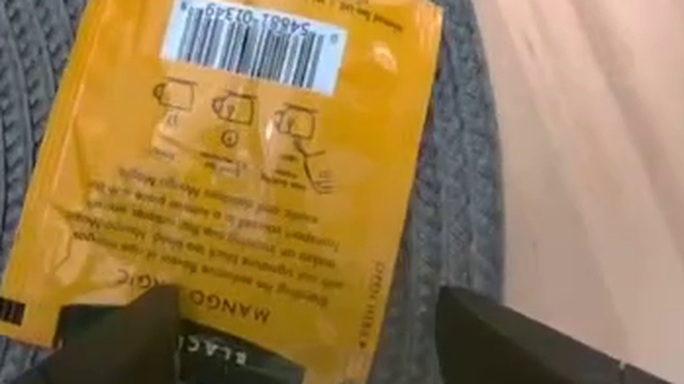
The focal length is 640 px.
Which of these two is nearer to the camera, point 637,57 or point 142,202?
point 142,202

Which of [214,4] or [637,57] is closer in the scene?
[214,4]

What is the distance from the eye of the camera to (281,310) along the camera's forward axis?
0.10 meters

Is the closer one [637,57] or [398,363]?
[398,363]

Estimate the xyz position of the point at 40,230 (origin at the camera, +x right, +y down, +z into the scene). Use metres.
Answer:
(-0.052, 0.007, 0.104)

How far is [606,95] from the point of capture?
12.9cm

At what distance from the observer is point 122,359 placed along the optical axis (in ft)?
0.24

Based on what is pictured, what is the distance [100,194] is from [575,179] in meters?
0.09

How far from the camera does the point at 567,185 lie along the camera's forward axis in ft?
0.41

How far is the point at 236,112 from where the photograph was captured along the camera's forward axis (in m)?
0.11

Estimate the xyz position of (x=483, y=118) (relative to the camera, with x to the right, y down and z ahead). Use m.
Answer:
(0.025, -0.014, 0.123)

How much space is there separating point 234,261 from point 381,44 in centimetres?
4.5

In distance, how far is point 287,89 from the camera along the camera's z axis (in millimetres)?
108

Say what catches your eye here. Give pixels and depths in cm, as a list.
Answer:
- yellow tea sachet (228, 163): 10.6 cm

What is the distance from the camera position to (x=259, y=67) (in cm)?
10.8

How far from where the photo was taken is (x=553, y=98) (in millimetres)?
128

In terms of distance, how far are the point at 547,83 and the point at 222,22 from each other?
0.207 feet

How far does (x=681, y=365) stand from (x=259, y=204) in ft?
0.27
